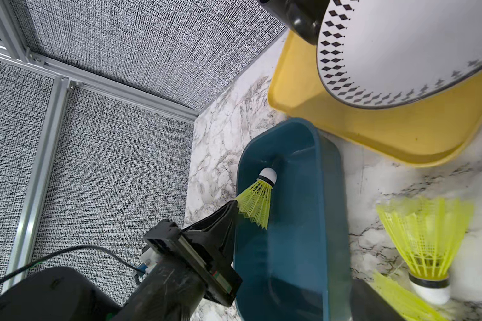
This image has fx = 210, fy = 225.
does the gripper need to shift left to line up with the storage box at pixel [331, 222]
no
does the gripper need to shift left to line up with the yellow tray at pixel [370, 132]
no
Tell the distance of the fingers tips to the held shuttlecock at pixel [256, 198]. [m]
About 0.203 metres from the held shuttlecock at pixel [256, 198].
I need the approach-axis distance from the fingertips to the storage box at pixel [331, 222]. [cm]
11.2 centimetres more.
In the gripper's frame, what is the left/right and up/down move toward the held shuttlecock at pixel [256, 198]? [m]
To line the gripper up with the held shuttlecock at pixel [256, 198] in its own frame, it should move 0.001 metres to the left and 0.071 metres down.
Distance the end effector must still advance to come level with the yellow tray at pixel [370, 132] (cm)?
It's 17.8 centimetres.
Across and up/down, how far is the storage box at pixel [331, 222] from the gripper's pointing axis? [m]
Aligning the claw with the storage box at pixel [331, 222] in the gripper's own frame takes 0.076 metres to the right and 0.048 metres down.
